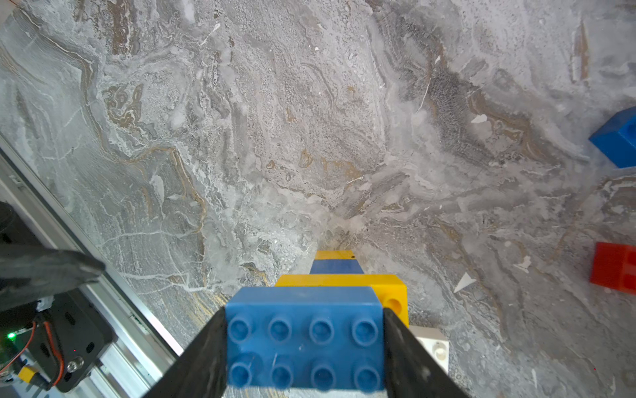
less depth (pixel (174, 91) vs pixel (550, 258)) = pixel (550, 258)
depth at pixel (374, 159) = 204mm
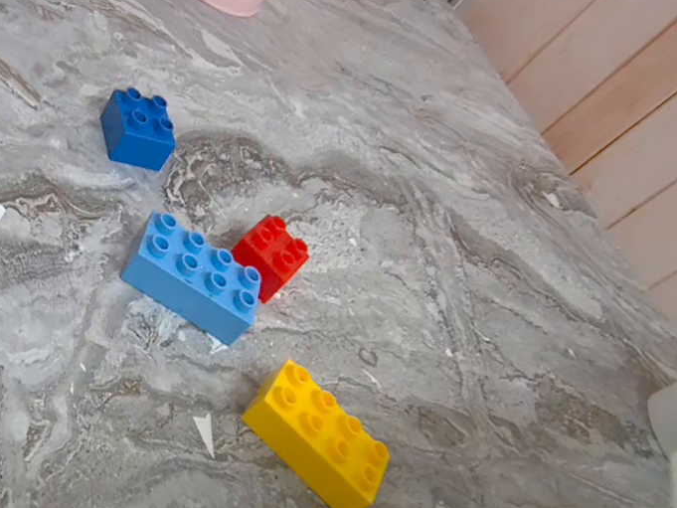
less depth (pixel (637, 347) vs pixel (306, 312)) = pixel (306, 312)
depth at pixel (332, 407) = 310mm
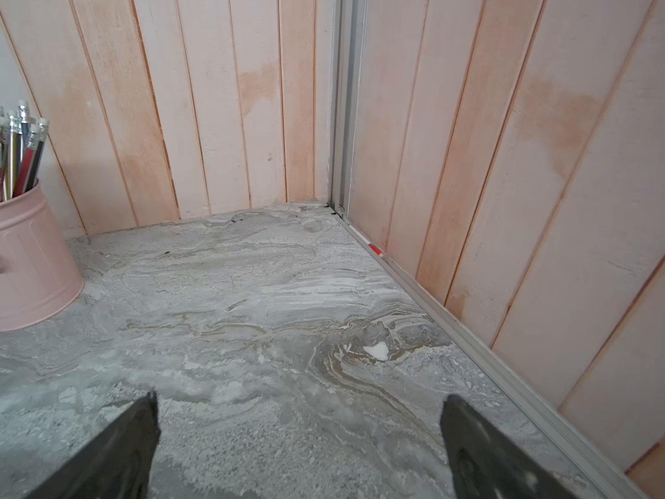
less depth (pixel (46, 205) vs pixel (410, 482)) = pixel (410, 482)
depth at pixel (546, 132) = 231mm
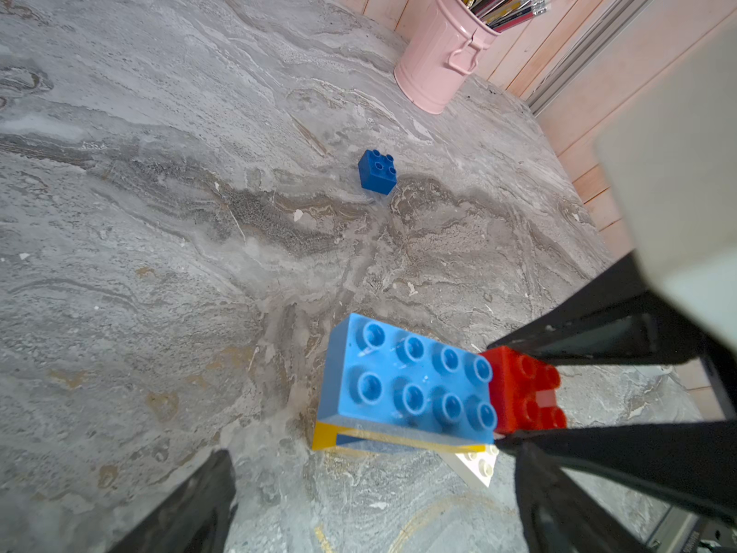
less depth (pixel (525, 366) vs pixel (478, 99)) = pixel (525, 366)
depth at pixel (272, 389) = 190mm
